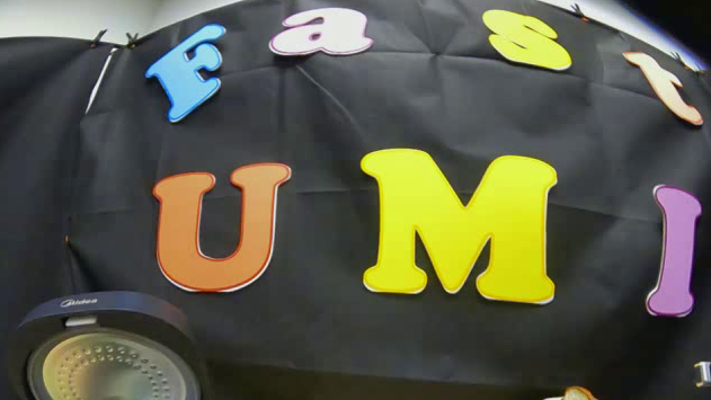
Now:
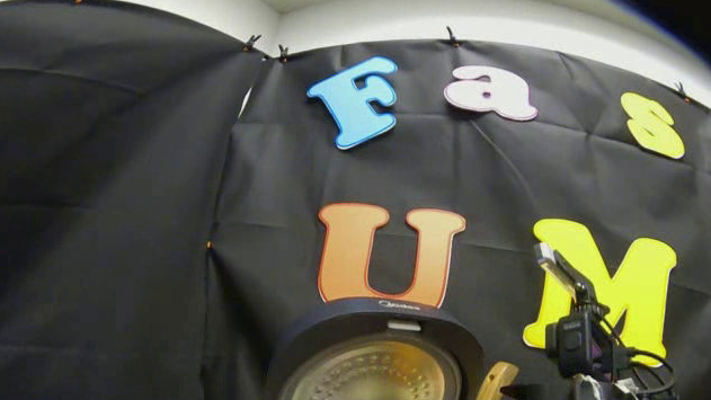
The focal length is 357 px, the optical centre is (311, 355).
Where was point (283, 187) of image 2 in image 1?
[123, 171]
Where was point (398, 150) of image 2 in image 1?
[226, 111]
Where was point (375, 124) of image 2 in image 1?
[202, 91]
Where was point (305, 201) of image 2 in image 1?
[143, 180]
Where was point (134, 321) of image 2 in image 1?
[14, 323]
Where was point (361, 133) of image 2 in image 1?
[189, 102]
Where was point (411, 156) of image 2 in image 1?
[239, 113]
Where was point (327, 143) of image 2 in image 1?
[161, 119]
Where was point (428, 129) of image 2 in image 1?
[255, 83]
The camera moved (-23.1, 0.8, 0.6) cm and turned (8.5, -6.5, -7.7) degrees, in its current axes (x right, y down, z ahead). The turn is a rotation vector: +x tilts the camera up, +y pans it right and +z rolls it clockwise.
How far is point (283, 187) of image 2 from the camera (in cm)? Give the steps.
Same point in image 1: (123, 171)
Lens distortion: too large to triangulate
Estimated depth ~ 74.2 cm
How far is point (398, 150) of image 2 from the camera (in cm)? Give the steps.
Same point in image 1: (226, 111)
Lens distortion: too large to triangulate
Estimated depth ~ 65.3 cm
